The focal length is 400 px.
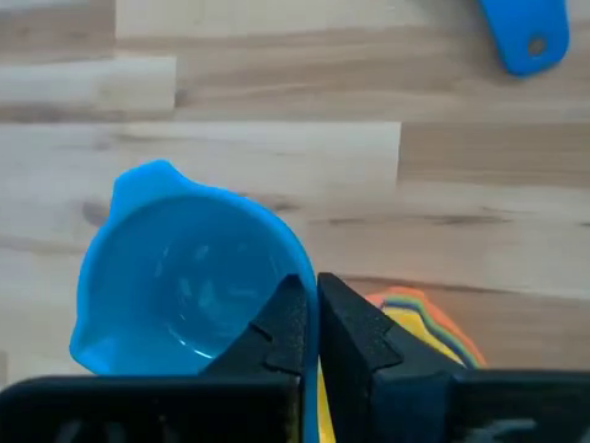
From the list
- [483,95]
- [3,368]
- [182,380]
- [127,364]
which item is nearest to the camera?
[182,380]

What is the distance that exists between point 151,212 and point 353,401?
76 millimetres

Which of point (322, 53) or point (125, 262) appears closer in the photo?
point (125, 262)

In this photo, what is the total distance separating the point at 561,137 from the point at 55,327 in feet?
1.16

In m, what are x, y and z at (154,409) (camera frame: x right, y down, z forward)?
(-0.012, 0.016, 0.034)

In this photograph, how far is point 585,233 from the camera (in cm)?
20.7

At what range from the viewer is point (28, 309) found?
0.30 meters

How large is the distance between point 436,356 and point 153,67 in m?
0.26

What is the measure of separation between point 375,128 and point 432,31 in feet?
0.19

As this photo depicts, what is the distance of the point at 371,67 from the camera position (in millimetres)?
229

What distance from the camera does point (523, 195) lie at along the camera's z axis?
0.699 ft

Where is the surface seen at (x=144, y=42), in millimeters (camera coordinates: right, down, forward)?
(-103, -121, 265)

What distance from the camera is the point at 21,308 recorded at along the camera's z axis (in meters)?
0.30

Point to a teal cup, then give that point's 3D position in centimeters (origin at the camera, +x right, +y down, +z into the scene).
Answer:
[187,289], at (-3.5, 2.2, 12.8)

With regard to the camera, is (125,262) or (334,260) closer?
(125,262)

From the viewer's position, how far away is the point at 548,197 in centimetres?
21.0

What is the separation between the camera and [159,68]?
26.3 centimetres

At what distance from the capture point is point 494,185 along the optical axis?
8.51 inches
